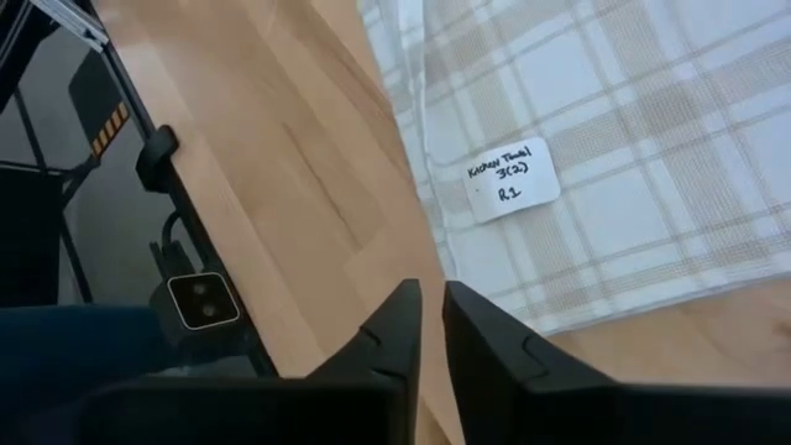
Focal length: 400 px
### How wide is the white label from the gripper's point of view?
A) 0.047 m
B) 0.083 m
A

